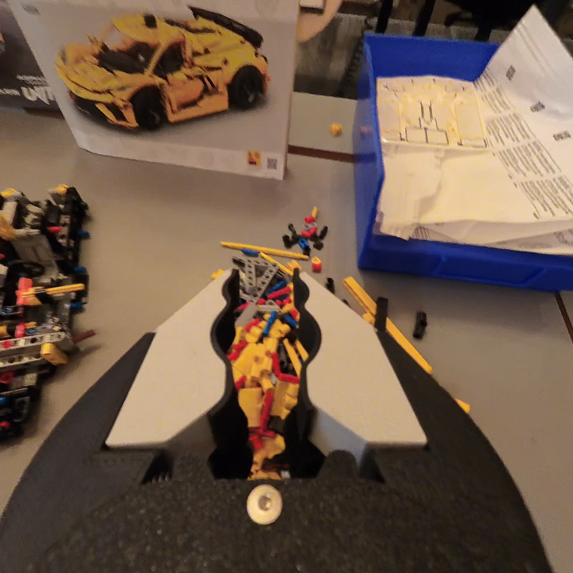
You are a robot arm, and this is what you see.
Tell me the distance between the camera and the point at column 247, row 190. Answer in millimetres.
Answer: 350 mm.
If you measured from the camera, how much farther would the point at column 432, row 54 be than the yellow car at column 167, row 69? Answer in millimetres.
Answer: 79 mm.
What's the distance from my viewpoint to the grey holed plate at column 255, row 270? Answer in millimetres.
Answer: 274 mm.
Find how much deeper the point at column 428, row 81 is than the blue bin at column 449, row 264 in this image. Answer in millimetres.
Answer: 129 mm.
